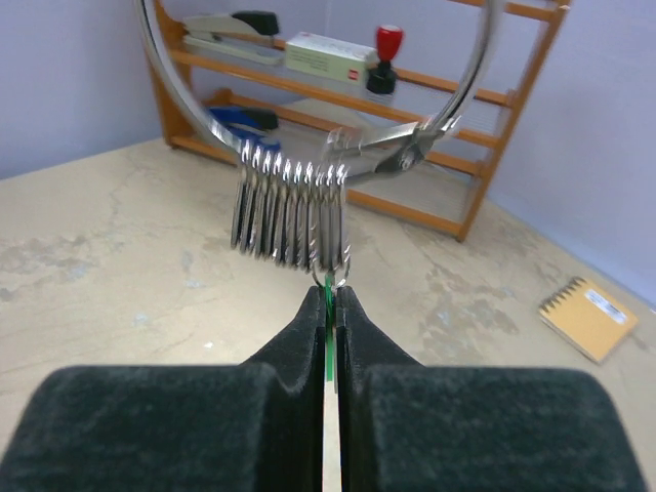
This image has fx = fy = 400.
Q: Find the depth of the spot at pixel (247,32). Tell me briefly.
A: Maybe 550mm.
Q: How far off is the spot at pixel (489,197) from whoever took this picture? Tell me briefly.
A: Close to 668mm.
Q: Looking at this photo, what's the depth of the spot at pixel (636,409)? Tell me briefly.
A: Roughly 415mm from the viewpoint.
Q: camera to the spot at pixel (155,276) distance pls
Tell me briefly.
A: Estimated at 477mm.
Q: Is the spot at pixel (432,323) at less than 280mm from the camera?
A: no
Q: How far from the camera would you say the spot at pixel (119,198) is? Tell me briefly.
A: About 568mm.
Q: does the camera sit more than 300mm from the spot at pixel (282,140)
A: yes
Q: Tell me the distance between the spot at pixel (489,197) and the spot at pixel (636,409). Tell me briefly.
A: Best guess: 364mm.
